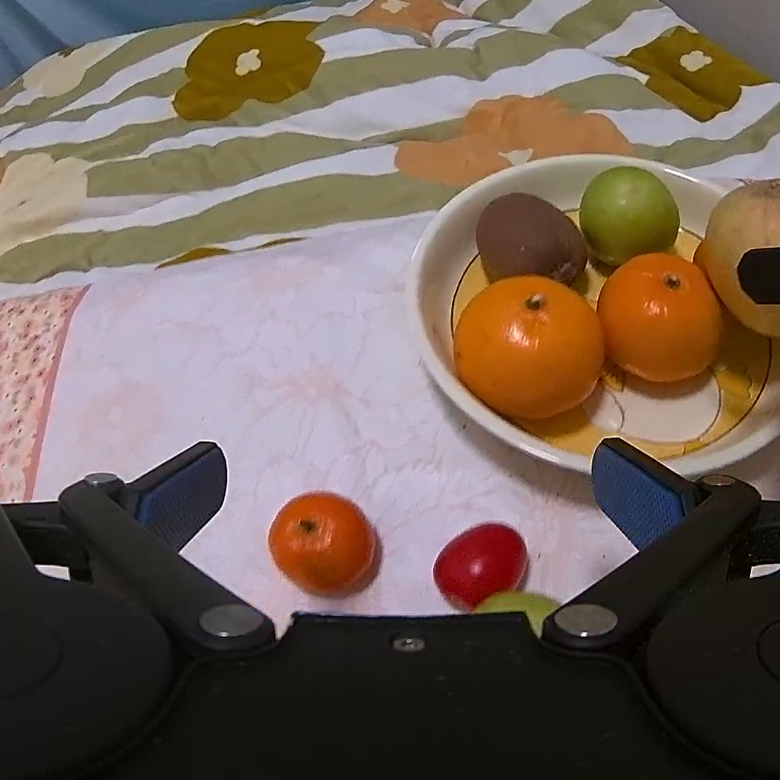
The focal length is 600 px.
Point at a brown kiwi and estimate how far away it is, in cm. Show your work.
Location: (528, 237)
Endpoints: (475, 236), (584, 240)
Size in the image = sqrt((584 - 475)^2 + (240 - 236)^2) = 109 px
True size ≈ 5.4 cm
Depth = focal length * true size / size in the image = 600 * 5.4 / 109 = 29.7 cm
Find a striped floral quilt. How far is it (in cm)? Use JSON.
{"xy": [275, 137], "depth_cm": 75.2}
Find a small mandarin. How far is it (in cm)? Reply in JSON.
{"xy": [321, 540], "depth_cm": 19.9}
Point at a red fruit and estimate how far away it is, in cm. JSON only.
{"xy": [479, 563], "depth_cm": 19.3}
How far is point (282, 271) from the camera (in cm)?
33.5
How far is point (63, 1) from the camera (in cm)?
114.9
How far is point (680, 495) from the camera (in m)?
0.104
